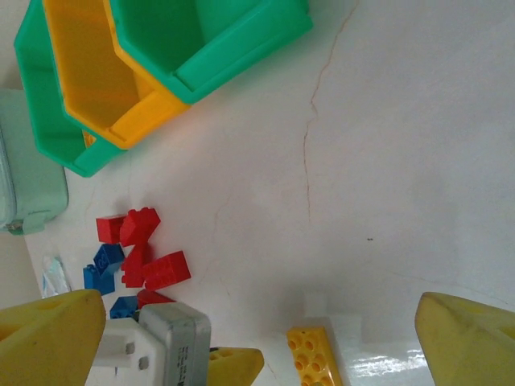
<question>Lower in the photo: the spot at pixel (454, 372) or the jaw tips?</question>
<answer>In the photo, the spot at pixel (454, 372) appears lower than the jaw tips.</answer>
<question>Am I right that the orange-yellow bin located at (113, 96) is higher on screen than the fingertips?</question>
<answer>Yes.</answer>
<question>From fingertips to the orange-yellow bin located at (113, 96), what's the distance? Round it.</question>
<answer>I'd put it at 31 cm.</answer>
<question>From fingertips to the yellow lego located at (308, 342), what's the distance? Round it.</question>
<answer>I'd put it at 17 cm.</answer>
